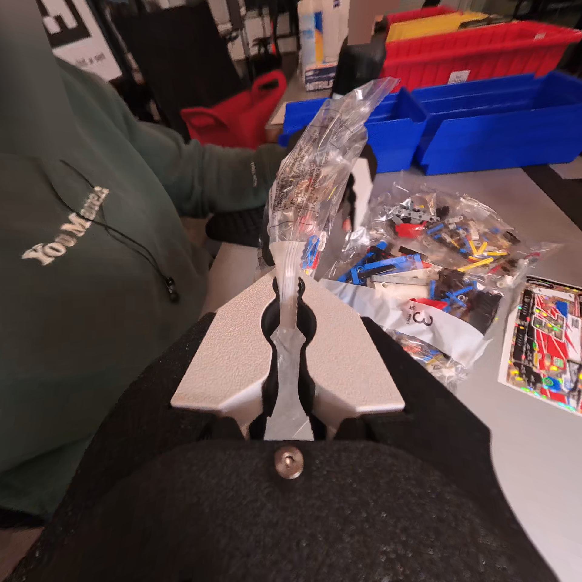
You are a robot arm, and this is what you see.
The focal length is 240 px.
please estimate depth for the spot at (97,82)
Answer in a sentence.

The spot at (97,82) is at a depth of 309 mm.

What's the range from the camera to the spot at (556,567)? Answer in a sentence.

From the viewpoint of this photo, the spot at (556,567) is 166 mm away.

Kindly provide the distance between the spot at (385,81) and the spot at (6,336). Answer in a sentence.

The vector from the spot at (385,81) to the spot at (6,336) has a length of 302 mm.

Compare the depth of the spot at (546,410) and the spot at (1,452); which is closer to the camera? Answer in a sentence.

When the spot at (546,410) and the spot at (1,452) are compared by distance to the camera, the closer is the spot at (1,452).

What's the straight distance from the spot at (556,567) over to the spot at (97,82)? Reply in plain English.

Straight-line distance, the spot at (556,567) to the spot at (97,82): 637 mm.

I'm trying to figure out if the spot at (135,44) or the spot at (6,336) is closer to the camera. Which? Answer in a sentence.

Of the spot at (135,44) and the spot at (6,336), the lower depth value goes to the spot at (6,336).

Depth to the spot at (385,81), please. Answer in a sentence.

The picture puts the spot at (385,81) at a depth of 129 mm.

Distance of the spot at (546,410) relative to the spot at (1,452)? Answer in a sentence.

Between the spot at (1,452) and the spot at (546,410), the distance is 454 mm.

